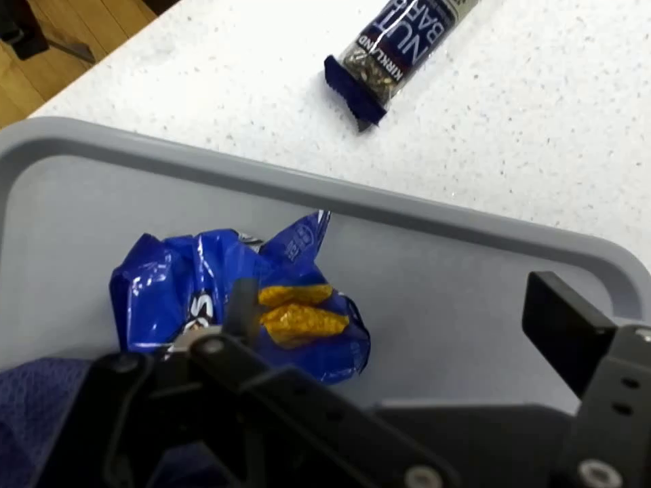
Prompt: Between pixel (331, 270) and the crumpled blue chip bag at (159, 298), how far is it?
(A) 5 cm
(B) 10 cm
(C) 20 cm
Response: B

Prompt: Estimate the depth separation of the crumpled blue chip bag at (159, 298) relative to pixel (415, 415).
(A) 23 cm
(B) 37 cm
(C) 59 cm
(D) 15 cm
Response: D

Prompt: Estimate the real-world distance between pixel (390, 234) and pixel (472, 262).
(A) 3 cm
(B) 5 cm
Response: B

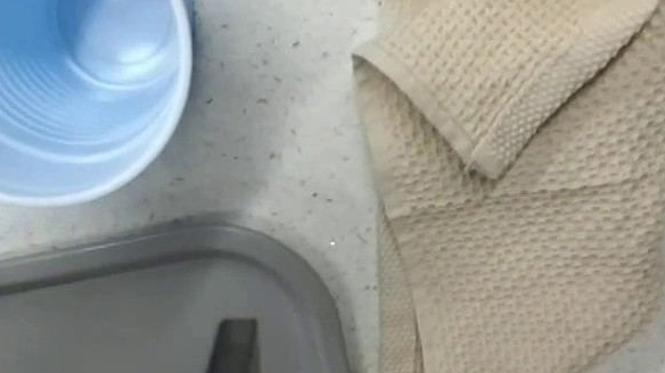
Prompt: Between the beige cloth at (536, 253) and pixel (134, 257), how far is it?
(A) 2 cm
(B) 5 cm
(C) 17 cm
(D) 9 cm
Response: C

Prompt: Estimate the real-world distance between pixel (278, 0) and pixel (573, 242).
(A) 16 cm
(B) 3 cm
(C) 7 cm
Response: A

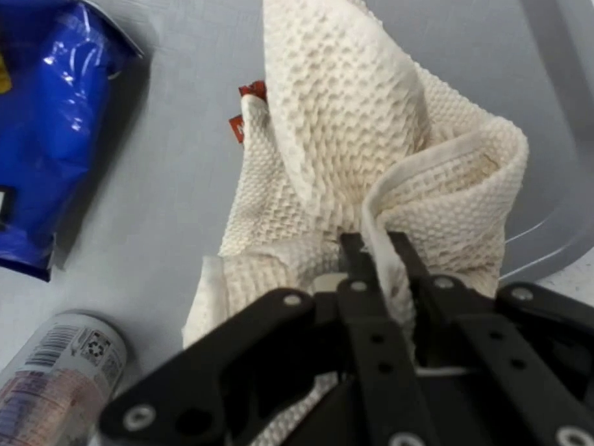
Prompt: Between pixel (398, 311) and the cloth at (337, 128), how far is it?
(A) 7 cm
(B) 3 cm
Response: A

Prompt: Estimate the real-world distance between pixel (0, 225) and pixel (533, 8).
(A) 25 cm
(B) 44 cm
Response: A

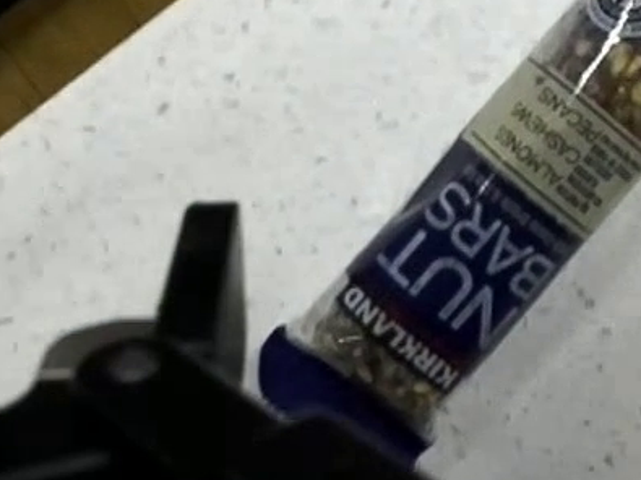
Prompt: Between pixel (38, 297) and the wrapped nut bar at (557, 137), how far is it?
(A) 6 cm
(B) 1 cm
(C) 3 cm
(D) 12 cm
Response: D

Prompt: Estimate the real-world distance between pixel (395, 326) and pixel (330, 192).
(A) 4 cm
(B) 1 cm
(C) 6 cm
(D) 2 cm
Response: A

